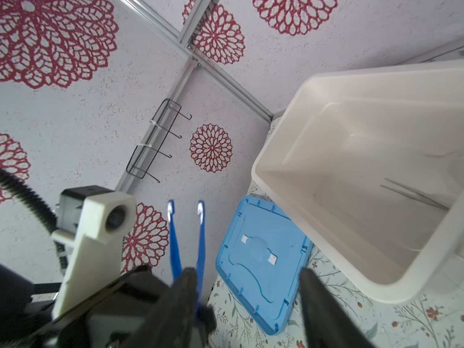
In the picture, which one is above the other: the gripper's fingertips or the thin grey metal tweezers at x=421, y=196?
In the picture, the thin grey metal tweezers at x=421, y=196 is above the gripper's fingertips.
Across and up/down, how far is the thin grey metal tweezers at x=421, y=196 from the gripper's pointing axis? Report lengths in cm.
It's 28.5 cm to the right and 10.7 cm down.
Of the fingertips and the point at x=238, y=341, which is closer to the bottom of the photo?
The point at x=238, y=341 is closer to the bottom edge than the fingertips.
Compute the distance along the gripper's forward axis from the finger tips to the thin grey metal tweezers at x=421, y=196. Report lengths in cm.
Roughly 20.9 cm ahead of the tips.
